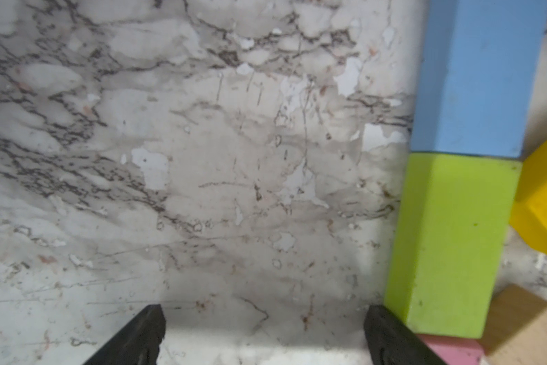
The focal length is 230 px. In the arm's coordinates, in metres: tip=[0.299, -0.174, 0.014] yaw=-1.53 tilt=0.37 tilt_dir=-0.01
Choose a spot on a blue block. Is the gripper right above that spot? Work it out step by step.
Blue block: at (488, 8)
Spot straight below the gripper: (261, 304)
Offset right in the picture ≈ 0.069 m
Offset up in the picture ≈ 0.102 m
Picture right, in the arm's axes = (cos(yaw), sin(yaw)) = (cos(-1.53), sin(-1.53)) = (0.041, -0.999)
Picture up, in the arm's axes = (-sin(yaw), cos(yaw)) = (0.999, 0.041)
Move = offset right × picture right + offset up × picture up = 0.069 × (0.041, -0.999) + 0.102 × (0.999, 0.041) = (0.105, -0.065) m
Target = tip + move = (0.299, -0.174) + (0.105, -0.065) = (0.404, -0.239) m
Distance to move = √(0.105² + (-0.065)²) = 0.123 m
Lined up (within 0.02 m)? 0.123 ≥ 0.02, so no
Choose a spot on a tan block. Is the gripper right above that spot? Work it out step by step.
Tan block: at (536, 351)
Spot straight below the gripper: (261, 304)
Offset right in the picture ≈ 0.105 m
Offset up in the picture ≈ -0.009 m
Picture right, in the arm's axes = (cos(yaw), sin(yaw)) = (cos(-1.53), sin(-1.53)) = (0.041, -0.999)
Picture up, in the arm's axes = (-sin(yaw), cos(yaw)) = (0.999, 0.041)
Move = offset right × picture right + offset up × picture up = 0.105 × (0.041, -0.999) + (-0.009) × (0.999, 0.041) = (-0.005, -0.105) m
Target = tip + move = (0.299, -0.174) + (-0.005, -0.105) = (0.294, -0.279) m
Distance to move = √((-0.005)² + (-0.105)²) = 0.105 m
Lined up (within 0.02 m)? 0.105 ≥ 0.02, so no
